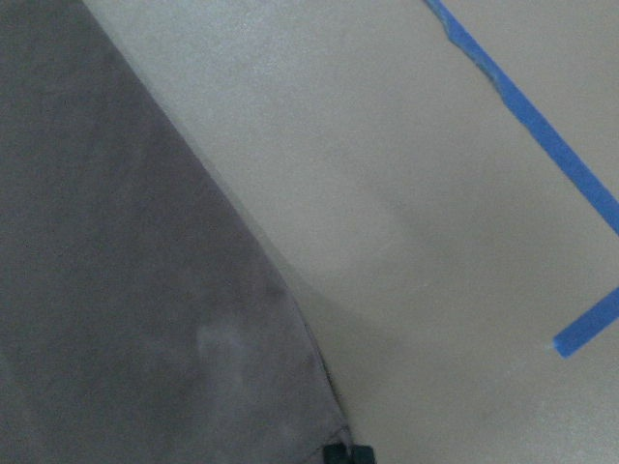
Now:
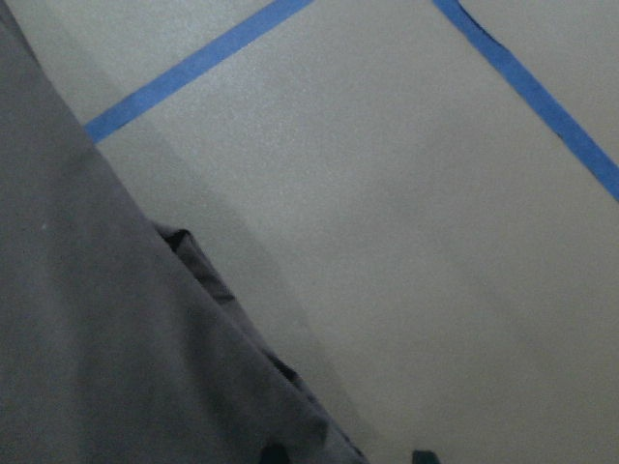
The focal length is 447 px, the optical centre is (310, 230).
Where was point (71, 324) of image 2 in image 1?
out of view
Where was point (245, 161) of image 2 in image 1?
out of view
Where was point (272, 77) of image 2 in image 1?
out of view
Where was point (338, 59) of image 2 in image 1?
out of view
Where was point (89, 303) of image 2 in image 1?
out of view
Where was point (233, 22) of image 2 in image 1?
out of view
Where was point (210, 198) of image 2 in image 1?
out of view
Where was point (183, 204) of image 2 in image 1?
out of view
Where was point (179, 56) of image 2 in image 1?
out of view
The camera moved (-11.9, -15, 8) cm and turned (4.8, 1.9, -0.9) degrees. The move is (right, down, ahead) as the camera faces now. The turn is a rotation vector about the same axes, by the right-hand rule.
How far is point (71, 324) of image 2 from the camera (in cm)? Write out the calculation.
In image 1: out of view, so can't triangulate
Estimated depth ~ 16.3 cm
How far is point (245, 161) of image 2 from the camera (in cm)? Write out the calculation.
In image 1: out of view, so can't triangulate
Estimated depth ~ 17.7 cm
